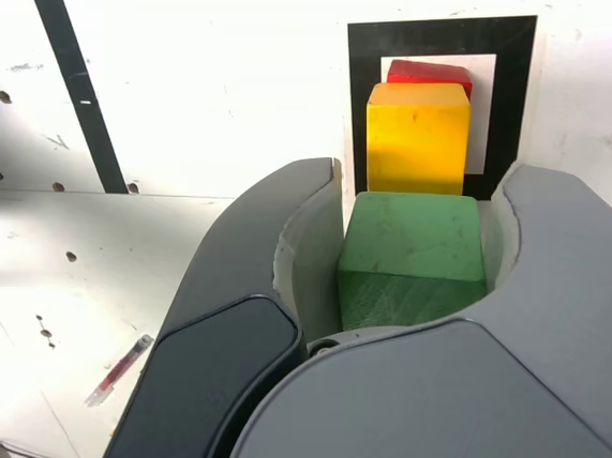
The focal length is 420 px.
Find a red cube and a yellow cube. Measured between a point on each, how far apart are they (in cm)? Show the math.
Red cube: pixel (405, 72), depth ≈ 20.6 cm
Yellow cube: pixel (418, 121), depth ≈ 16.4 cm
Difference in the image plane ≈ 3.2 cm
Depth difference = 20.6 - 16.4 = 4.2 cm
Straight-line distance = sqrt(difference in the image plane^2 + depth difference^2) = sqrt(3.2^2 + 4.2^2) = 5.3 cm
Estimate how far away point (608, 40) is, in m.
0.21
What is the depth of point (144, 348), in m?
0.38
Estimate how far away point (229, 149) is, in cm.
27.6
